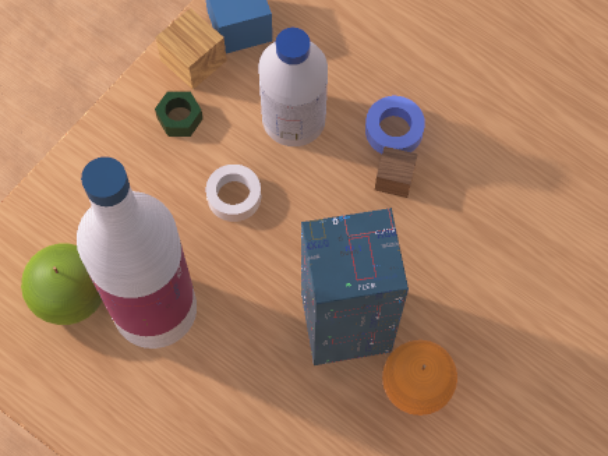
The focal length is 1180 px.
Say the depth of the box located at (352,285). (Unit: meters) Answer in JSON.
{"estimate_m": 0.910}
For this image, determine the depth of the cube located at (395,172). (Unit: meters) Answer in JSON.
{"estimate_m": 1.113}
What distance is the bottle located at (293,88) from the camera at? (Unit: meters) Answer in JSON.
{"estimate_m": 1.057}
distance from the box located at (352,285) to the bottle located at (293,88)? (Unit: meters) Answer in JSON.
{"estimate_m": 0.228}
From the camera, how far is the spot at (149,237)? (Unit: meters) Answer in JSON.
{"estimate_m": 0.893}
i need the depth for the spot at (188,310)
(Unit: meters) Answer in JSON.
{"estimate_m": 1.054}
